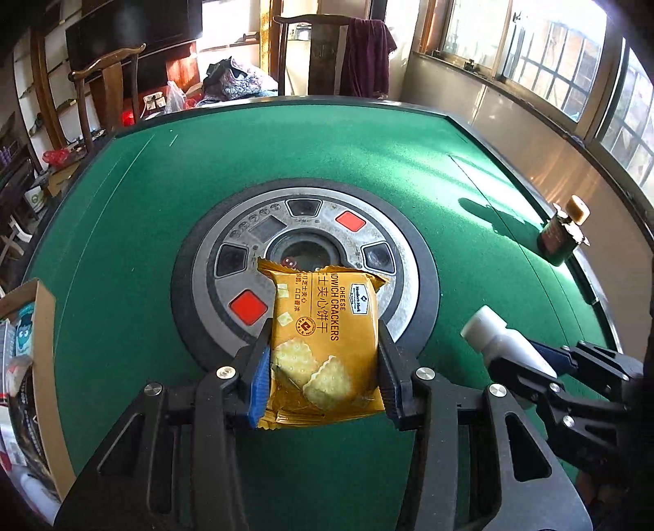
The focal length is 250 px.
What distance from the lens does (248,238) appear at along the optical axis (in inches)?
8.61

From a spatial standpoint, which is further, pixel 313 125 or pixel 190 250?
pixel 313 125

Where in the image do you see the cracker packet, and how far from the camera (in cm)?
[323, 347], 9.9 cm

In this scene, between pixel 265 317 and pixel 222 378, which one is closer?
pixel 222 378

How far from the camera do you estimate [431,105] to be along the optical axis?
1.370 m

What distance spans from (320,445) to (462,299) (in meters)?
0.166

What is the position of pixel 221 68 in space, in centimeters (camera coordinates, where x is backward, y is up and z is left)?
(-116.3, 130.6, 66.8)

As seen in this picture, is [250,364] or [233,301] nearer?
[250,364]

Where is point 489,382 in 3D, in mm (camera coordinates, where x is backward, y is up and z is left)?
(-154, -92, -133)

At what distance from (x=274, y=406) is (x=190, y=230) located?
0.194m

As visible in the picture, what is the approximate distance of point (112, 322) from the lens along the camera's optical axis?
15.8cm

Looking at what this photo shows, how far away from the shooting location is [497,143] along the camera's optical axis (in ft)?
3.294

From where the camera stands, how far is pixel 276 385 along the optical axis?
0.095m

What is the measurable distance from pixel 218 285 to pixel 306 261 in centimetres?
7.5

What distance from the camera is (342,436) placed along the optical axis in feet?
0.438

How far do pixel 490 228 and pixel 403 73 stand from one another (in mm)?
1802

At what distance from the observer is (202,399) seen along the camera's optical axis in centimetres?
6.3

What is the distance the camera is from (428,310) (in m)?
0.190

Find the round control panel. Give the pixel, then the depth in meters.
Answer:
(368, 229), 0.235 meters

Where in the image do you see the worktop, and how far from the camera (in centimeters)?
(204, 163), 29.3 centimeters
